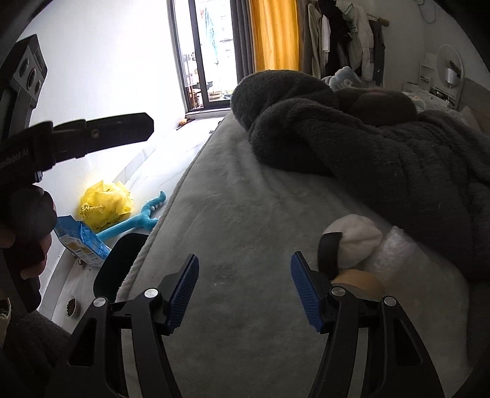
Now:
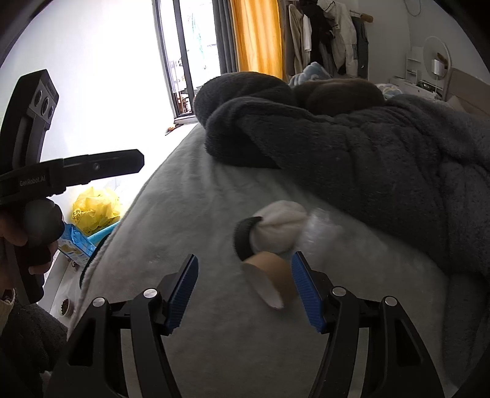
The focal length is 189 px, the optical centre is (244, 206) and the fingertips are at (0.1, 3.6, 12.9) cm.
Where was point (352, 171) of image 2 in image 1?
[406, 187]
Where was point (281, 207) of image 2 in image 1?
[357, 222]
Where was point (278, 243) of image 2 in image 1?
[356, 259]
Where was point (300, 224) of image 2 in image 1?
[377, 240]
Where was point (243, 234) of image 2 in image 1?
[328, 252]
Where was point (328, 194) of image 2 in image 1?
[384, 207]
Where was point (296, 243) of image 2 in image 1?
[372, 259]
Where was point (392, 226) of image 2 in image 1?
[434, 239]
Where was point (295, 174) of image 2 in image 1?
[354, 186]
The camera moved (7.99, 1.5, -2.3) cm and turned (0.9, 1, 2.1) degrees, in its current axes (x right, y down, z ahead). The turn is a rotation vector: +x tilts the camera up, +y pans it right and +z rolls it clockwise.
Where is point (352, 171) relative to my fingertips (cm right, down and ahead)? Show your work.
In image 1: (406, 187)
Lens distortion: too large to triangulate
Depth: about 22.1 cm
Right of the camera: about 14.5 cm
Down from the camera: about -4.7 cm
From the fingertips = (right, down, depth) - fingertips = (14.5, -4.7, 22.1) - (0.1, 3.6, 12.9) = (14.4, -8.3, 9.2) cm
Would the fingertips close on that exact spot? no
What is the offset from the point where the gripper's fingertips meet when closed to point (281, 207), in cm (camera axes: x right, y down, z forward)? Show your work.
In image 1: (357, 222)
Lens distortion: too large to triangulate
Depth: about 20.2 cm
Right of the camera = (x - centre x) * depth / focal length = (281 - 244) * 20.2 / 189 = 4.0 cm
Down from the camera = (y - centre y) * depth / focal length = (207 - 206) * 20.2 / 189 = 0.1 cm
From the fingertips = (right, down, depth) - fingertips = (4.0, 0.1, 20.2) - (0.1, 3.6, 12.9) = (3.9, -3.5, 7.3) cm
Would the fingertips close on that exact spot? no
